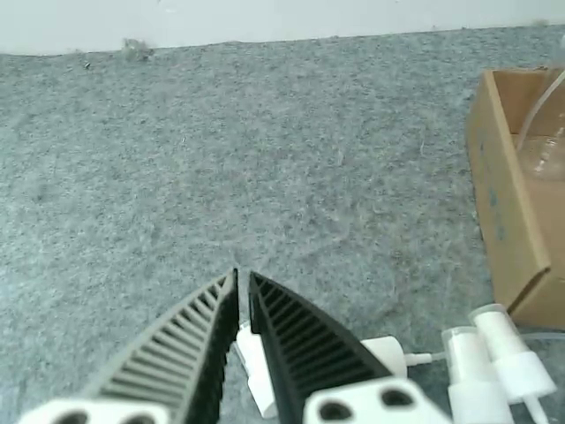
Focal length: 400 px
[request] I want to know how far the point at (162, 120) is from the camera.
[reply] about 399 mm
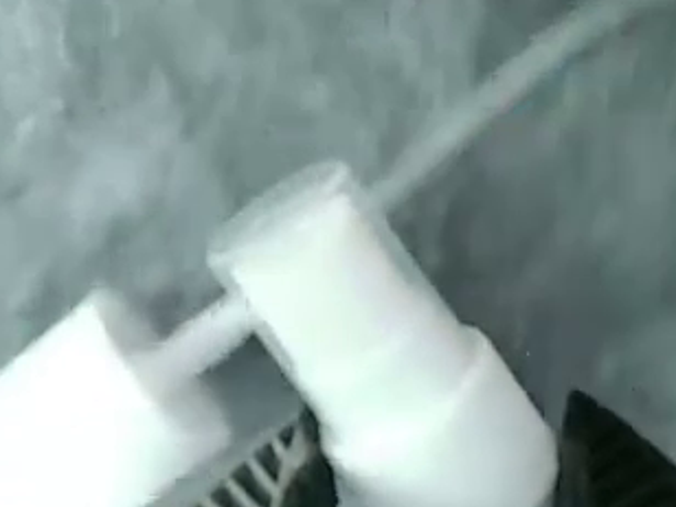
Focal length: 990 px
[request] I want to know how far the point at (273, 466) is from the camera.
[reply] about 117 mm
